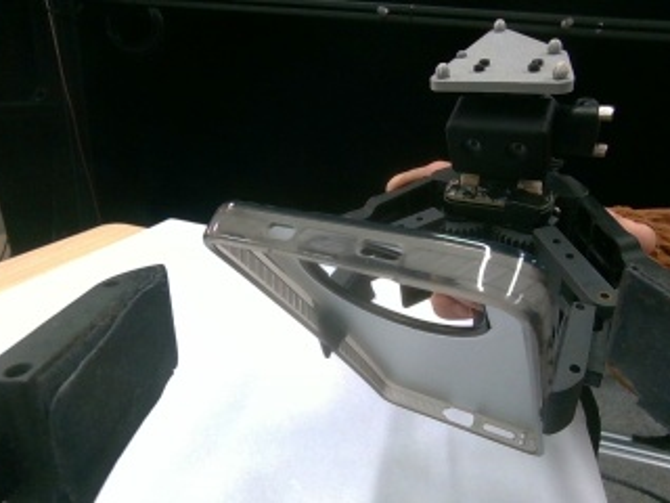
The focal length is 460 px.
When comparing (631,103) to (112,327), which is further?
(631,103)

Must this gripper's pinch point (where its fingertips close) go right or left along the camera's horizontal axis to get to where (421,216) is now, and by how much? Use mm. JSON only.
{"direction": "right", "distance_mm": 29}

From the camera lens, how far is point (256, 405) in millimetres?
303

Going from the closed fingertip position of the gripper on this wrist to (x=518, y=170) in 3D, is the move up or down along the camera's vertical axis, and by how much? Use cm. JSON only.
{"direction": "up", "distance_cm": 4.3}

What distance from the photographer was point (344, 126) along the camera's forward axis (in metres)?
1.273

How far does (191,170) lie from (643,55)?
125.2 centimetres

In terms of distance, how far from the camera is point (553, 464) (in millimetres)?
271

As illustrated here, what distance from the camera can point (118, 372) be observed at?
7.4 centimetres

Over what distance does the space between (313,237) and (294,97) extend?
4.163ft

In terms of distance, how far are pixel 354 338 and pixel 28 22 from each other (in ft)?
4.659

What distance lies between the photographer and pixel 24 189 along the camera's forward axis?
4.121ft

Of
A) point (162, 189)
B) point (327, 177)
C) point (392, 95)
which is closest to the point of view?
point (392, 95)

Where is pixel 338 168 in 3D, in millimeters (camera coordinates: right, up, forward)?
(9, 239, 1318)

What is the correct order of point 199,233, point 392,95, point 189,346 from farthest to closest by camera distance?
point 392,95, point 199,233, point 189,346

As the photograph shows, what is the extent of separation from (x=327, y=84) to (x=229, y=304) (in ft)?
3.183

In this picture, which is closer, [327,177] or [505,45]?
[505,45]

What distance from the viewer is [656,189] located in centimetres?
105.3

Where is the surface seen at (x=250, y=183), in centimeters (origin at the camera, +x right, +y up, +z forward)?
(-26.4, 21.2, 142.2)

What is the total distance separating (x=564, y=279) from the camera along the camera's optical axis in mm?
173

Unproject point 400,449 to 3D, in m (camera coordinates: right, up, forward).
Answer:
(0.040, -0.121, 0.275)

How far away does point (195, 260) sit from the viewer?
1.676 ft

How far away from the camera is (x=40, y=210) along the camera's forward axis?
1315 mm

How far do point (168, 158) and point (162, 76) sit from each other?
0.815 ft

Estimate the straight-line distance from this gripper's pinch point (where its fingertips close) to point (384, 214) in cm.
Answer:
11.2

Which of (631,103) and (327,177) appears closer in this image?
(631,103)

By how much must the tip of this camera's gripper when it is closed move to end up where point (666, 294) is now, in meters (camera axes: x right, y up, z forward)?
(0.039, 0.001, -0.045)

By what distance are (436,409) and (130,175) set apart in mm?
1567
